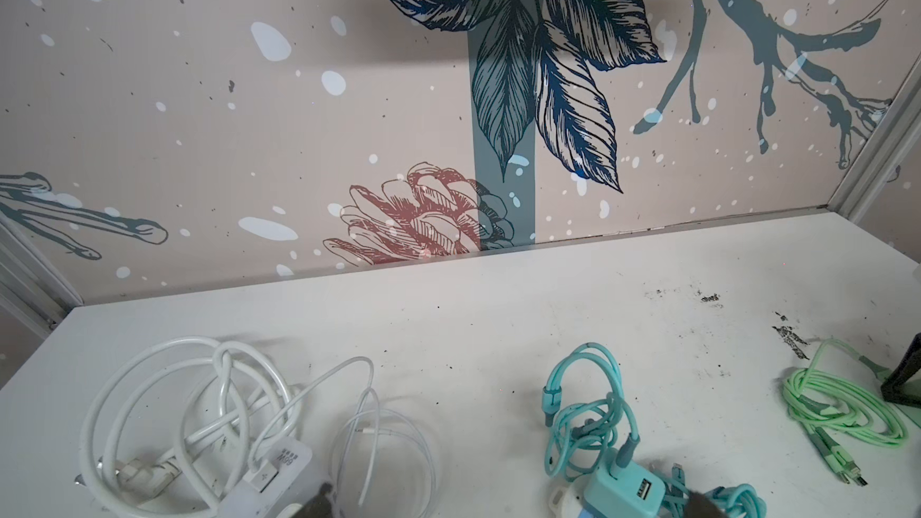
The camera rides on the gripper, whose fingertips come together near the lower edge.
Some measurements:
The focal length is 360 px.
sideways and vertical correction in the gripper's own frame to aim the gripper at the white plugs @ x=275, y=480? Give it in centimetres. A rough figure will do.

14 cm to the left, then 9 cm down

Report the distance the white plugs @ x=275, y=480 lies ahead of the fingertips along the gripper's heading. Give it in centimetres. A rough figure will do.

8 cm

